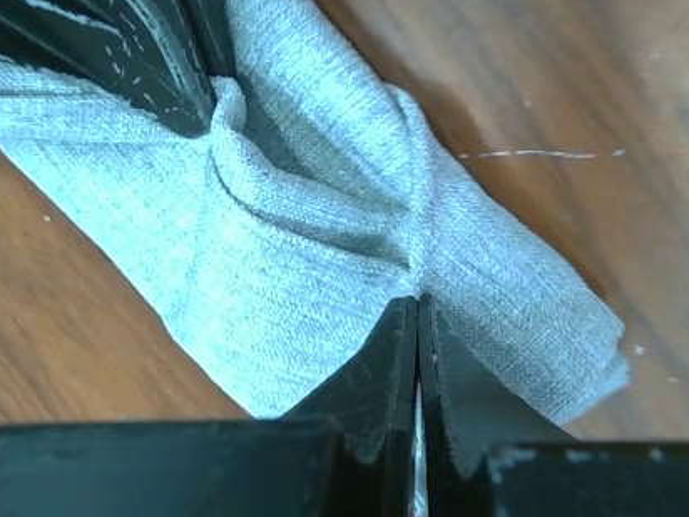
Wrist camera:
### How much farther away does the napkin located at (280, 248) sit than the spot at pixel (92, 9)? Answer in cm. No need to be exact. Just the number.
2

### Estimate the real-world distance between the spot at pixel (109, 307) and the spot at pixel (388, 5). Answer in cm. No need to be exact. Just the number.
13

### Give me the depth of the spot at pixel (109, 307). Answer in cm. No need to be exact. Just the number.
22

